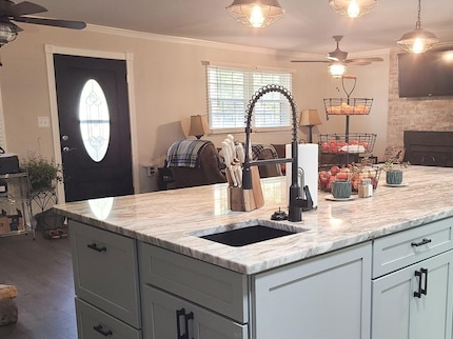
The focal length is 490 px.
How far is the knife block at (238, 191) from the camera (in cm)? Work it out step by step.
Opposite edges: (251, 166), (251, 210)
Physical span ≈ 19.9 cm
Apparent span = 210 − 166 = 44 px
Depth = focal length × physical span / apparent span = 490 × 19.9 / 44 = 221.6 cm
